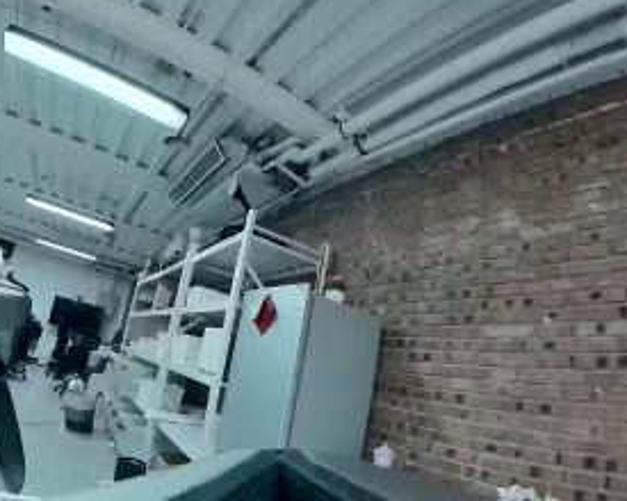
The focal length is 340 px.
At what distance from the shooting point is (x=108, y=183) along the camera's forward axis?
3.773 metres

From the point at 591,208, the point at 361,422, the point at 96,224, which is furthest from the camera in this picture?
the point at 96,224

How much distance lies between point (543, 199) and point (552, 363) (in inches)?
27.69

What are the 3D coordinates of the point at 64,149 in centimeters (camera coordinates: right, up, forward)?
(-256.9, 112.7, 306.1)

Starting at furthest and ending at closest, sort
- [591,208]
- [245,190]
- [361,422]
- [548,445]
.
[245,190]
[361,422]
[591,208]
[548,445]

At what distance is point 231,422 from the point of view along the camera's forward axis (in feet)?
5.027

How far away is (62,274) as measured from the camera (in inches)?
175.58

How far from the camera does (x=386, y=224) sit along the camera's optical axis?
2.102 metres

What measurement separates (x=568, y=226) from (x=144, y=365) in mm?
3304

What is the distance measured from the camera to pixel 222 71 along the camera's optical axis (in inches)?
75.63

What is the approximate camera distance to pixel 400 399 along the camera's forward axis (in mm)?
1602

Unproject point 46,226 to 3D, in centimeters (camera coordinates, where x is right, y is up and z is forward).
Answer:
(-397.4, 43.7, 433.4)

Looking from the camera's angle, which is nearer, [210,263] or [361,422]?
[361,422]

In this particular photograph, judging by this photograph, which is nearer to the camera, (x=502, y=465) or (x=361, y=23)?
(x=502, y=465)

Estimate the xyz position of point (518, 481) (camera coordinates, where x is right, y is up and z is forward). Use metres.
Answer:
(0.806, -0.853, 1.070)

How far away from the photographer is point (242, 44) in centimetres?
193.0

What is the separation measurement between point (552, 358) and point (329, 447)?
1006 millimetres

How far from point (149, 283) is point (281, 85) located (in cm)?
274.9

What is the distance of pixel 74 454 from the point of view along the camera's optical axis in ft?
7.558

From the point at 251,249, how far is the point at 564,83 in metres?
1.960

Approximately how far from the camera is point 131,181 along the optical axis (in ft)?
11.642

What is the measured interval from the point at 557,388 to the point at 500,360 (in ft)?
0.837

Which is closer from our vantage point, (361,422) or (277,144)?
(361,422)
